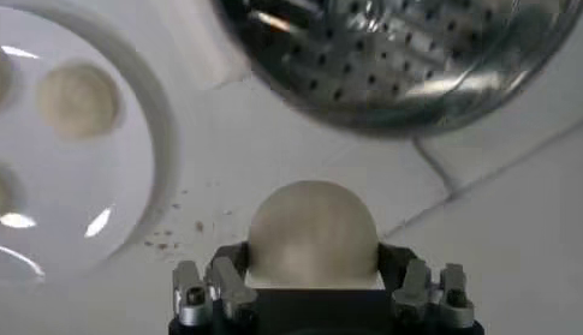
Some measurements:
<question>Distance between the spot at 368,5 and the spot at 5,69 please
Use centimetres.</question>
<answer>That's roughly 39.4 cm.</answer>
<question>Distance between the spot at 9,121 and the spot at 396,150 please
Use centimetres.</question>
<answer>That's roughly 47.7 cm.</answer>
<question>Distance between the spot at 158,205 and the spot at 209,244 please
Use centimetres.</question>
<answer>That's roughly 8.7 cm.</answer>
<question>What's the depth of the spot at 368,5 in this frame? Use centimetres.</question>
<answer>About 32.6 cm from the camera.</answer>
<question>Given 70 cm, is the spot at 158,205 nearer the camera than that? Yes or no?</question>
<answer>Yes</answer>
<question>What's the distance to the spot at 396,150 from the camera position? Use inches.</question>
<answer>Close to 21.2 in.</answer>
